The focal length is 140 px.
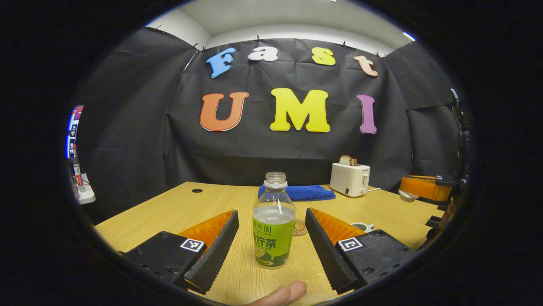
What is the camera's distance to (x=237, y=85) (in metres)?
0.702

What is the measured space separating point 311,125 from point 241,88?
0.478 metres

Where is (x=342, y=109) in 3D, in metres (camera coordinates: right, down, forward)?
(0.422, -0.310, 0.684)

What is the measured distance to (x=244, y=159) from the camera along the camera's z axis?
68.2 cm

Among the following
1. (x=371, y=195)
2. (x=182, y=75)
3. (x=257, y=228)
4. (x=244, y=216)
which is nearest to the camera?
(x=257, y=228)

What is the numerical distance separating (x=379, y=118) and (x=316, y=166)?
577 millimetres

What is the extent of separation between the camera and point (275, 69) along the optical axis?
68.8cm

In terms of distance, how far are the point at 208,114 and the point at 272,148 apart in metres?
0.437

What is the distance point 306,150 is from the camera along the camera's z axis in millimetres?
682

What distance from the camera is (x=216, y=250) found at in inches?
2.72

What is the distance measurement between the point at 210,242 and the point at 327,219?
0.110 metres

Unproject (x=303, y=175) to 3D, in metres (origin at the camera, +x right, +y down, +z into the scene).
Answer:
(0.166, 0.118, 0.692)

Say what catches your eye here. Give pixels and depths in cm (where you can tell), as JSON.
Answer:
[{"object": "water bottle", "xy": [273, 228]}, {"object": "worktop", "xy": [203, 203], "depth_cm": 40.9}]

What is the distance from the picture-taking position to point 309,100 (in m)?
0.680

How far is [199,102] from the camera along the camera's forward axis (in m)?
0.691

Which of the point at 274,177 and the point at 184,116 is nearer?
the point at 274,177

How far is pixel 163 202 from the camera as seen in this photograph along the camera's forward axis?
345mm
